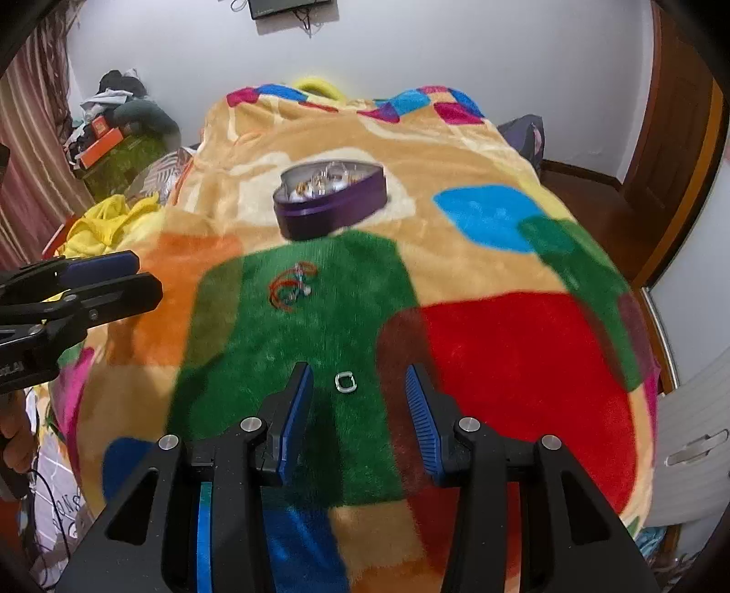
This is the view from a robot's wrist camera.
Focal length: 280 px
how far past the blanket at pixel <525, 365> is the spot at pixel <509, 206>, depth-wise
Round it.
About 9 cm
Need depth of the spot at pixel <128, 382> from the camera. Round it.
About 13 cm
Give me the range from the camera to the spot at pixel <521, 462>. Round it.
About 6 cm
